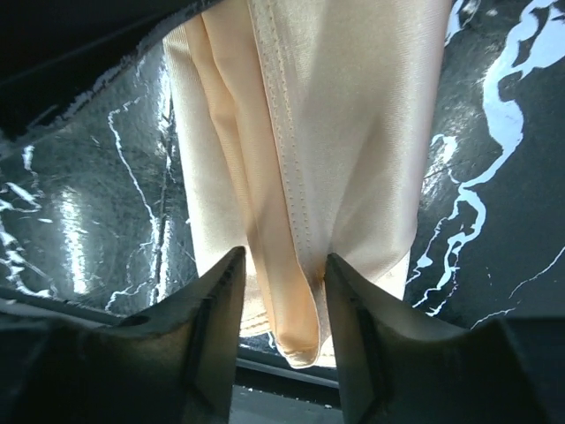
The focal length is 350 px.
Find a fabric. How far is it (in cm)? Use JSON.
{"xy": [303, 99], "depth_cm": 12.0}
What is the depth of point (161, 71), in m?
0.13
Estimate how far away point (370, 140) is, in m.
0.13
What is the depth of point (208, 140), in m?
0.13
